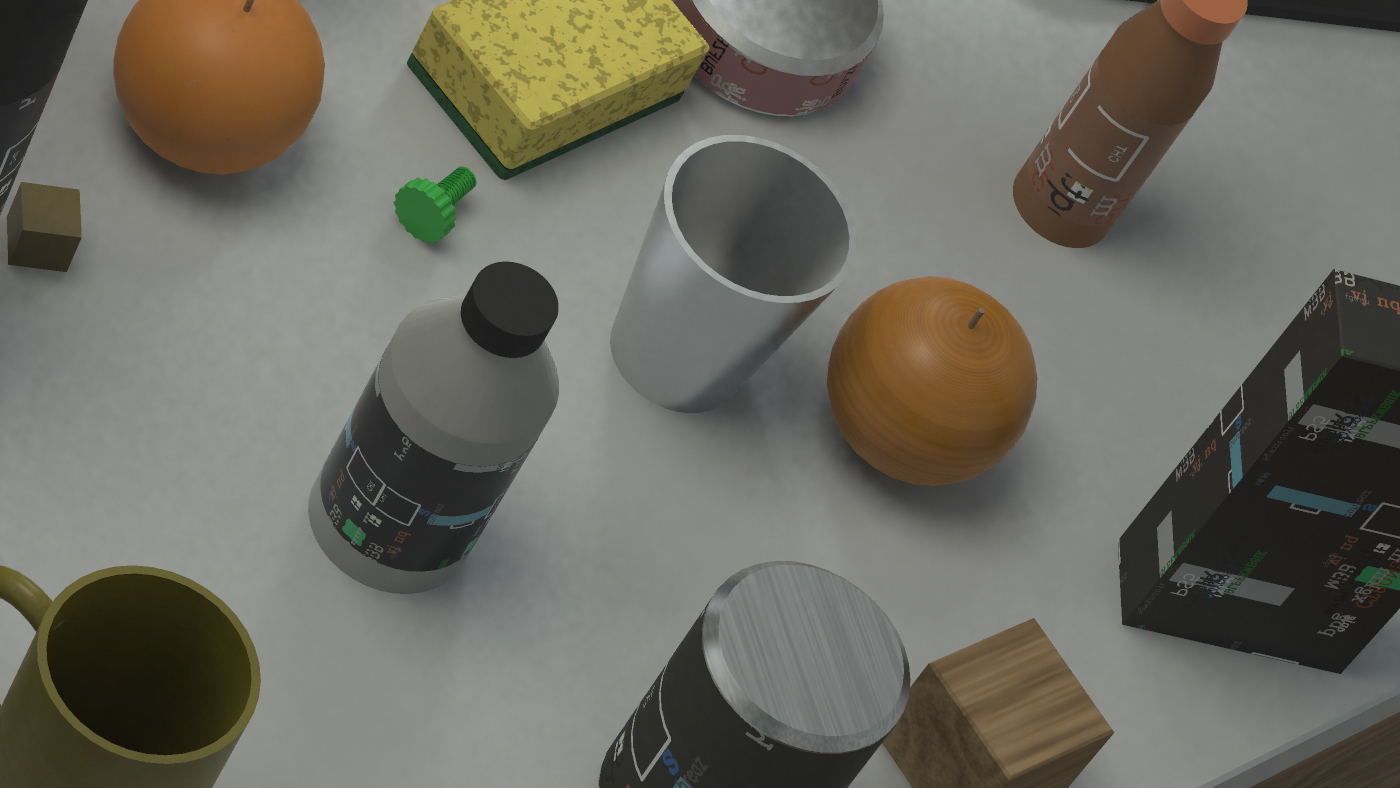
Give me the range from the camera to the point at (810, 53). (in metres) Tell me briefly.
The camera depth at the point at (810, 53) is 1.78 m.
What depth would a depth sensor at the camera report for the bolt @ (432, 204)? (in metres) Tell me briefly.
The bolt @ (432, 204) lies at roughly 1.68 m from the camera.
Less than 2 m from the camera: is that where the bottle @ (439, 433) is? Write 1 for yes and 0 for no.
1
Range to the block @ (998, 718)? (in metres) Answer in a sentence.
Looking through the camera, the block @ (998, 718) is about 1.60 m away.
Taking depth into account, what's the distance between the bottle @ (439, 433) and the bolt @ (432, 204)? (in metres) Answer in a sentence.
Measured point to point, the bottle @ (439, 433) and the bolt @ (432, 204) are 0.17 m apart.
From the viewpoint of this shot, is the point at (213, 148) under 0.7 m away? Write 1 for yes and 0 for no.
0
